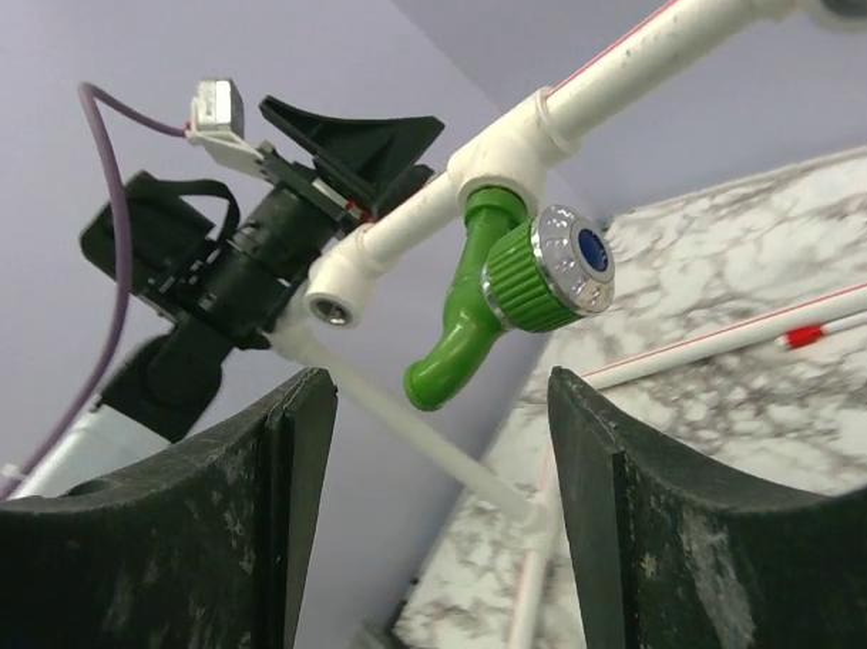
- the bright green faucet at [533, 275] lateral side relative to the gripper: Right
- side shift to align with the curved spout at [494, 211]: Right by 2.1 cm
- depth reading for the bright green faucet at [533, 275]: 17.2 cm
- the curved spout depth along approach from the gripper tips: 10.5 cm
